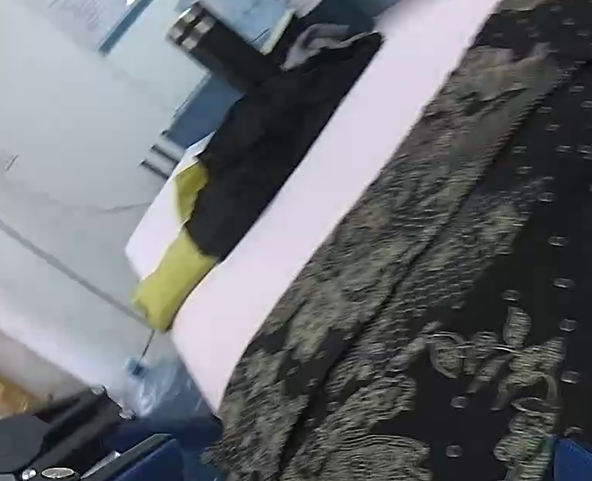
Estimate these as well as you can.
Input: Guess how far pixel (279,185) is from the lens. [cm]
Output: It's roughly 61.0 cm from the lens.
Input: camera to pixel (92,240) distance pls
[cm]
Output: Its depth is about 277.7 cm.
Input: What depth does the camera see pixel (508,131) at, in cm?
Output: Close to 29.4 cm.
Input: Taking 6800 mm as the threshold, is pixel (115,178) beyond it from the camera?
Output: Nope.
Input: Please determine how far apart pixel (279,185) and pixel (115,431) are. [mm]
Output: It's about 366 mm.
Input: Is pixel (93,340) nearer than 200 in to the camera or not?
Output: Yep.
